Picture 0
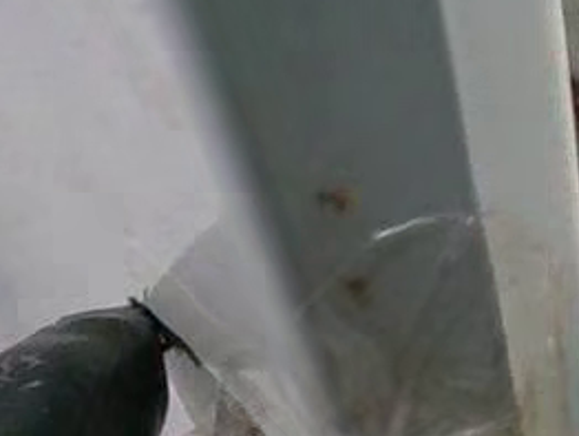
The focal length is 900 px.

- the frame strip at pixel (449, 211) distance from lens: 7.2 cm
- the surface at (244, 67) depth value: 6.4 cm
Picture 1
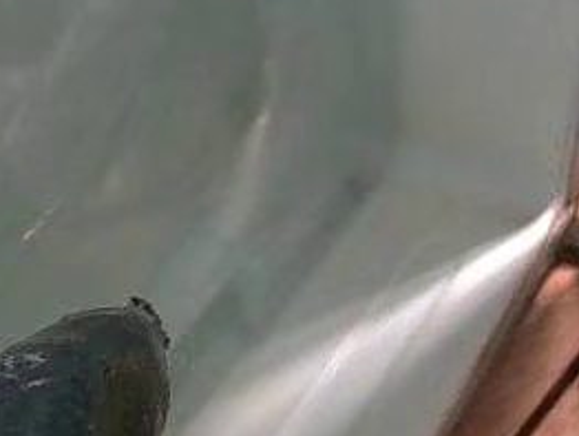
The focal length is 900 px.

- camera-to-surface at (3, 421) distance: 6.9 cm
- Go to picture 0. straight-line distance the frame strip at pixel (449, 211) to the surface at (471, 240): 0.3 cm
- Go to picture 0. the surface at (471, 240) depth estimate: 7.4 cm
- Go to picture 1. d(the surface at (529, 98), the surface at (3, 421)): 34.7 cm
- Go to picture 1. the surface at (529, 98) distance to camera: 38.6 cm
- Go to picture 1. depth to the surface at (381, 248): 40.8 cm
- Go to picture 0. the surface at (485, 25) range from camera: 7.0 cm
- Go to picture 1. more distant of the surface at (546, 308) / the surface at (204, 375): the surface at (546, 308)
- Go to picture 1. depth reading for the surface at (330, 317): 38.7 cm
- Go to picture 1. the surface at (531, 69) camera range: 37.5 cm
